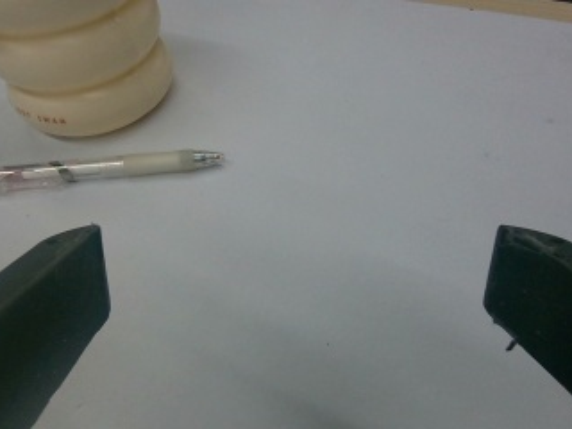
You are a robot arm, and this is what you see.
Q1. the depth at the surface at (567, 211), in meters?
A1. ~0.187 m

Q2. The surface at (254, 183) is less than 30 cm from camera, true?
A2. yes

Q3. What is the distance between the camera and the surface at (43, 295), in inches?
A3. ~2.5 in

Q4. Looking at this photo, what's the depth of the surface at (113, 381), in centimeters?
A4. ~14.1 cm

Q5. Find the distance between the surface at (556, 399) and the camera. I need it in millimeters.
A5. ~137 mm

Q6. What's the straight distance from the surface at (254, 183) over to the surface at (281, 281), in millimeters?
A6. ~60 mm

